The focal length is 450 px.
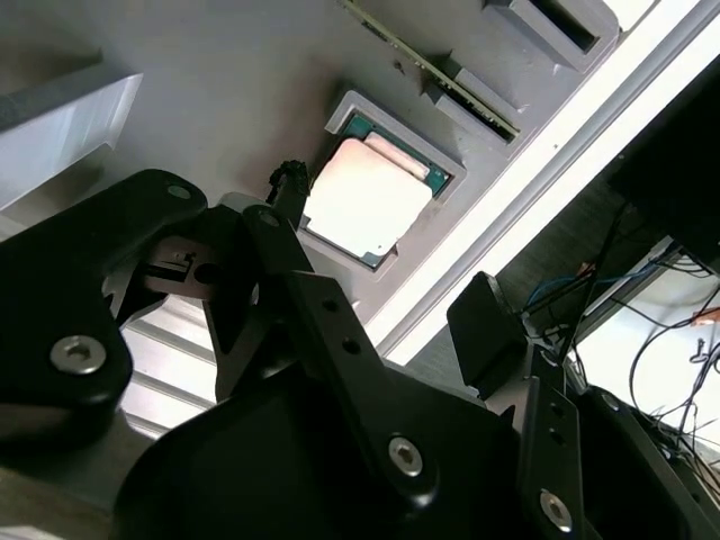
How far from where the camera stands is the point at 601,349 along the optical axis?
4.061 feet

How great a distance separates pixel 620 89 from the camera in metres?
0.178

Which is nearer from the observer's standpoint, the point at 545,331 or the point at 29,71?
the point at 29,71

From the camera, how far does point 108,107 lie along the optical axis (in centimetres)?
15.9

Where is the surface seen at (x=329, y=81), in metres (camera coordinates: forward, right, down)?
(0.169, -0.011, -0.070)

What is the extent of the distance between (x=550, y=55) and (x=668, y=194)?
3.156 ft

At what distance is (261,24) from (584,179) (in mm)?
150

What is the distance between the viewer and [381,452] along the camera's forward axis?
0.210 ft

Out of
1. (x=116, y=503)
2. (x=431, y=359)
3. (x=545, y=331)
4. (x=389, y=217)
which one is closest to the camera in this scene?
(x=116, y=503)

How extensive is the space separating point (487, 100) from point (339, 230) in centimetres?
7.6

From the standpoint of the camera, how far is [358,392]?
7.2 cm

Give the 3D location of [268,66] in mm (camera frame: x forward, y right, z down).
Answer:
(166, -34, -75)

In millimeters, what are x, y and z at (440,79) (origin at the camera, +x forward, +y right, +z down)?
(145, 27, -61)

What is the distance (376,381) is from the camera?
0.251 ft

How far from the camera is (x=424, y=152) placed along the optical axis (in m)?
0.172

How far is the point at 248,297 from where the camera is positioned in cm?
10.5

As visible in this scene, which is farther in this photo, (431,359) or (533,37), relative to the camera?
(431,359)

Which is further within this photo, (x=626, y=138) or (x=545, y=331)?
(x=545, y=331)

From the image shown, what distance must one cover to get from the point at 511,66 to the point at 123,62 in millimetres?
145

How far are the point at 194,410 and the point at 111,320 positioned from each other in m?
0.238

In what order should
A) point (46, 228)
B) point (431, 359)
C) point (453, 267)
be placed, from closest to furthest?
point (46, 228) → point (453, 267) → point (431, 359)

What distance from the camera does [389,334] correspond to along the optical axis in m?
0.253

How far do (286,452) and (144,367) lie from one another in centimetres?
22.8
